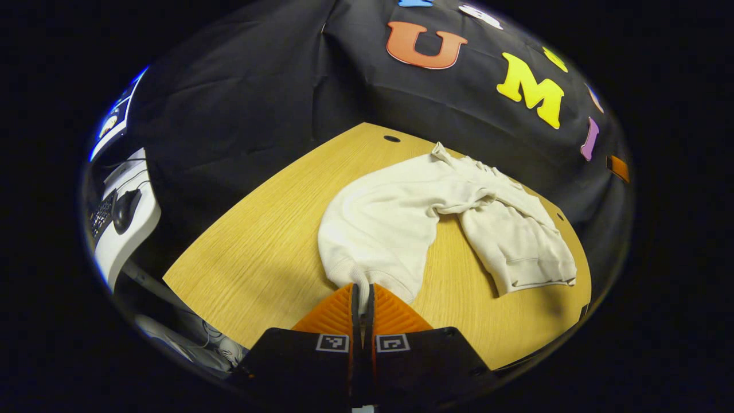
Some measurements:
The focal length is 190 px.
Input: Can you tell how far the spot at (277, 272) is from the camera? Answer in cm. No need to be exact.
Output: About 15 cm.
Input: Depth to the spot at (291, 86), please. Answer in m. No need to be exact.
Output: About 0.47 m.
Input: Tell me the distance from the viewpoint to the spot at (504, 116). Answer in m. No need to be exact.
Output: About 0.45 m.
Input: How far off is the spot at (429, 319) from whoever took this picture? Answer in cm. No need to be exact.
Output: About 14 cm.
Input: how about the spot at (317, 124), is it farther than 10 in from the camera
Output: Yes.
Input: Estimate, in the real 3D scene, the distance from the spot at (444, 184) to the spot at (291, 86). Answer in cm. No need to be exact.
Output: About 63 cm.
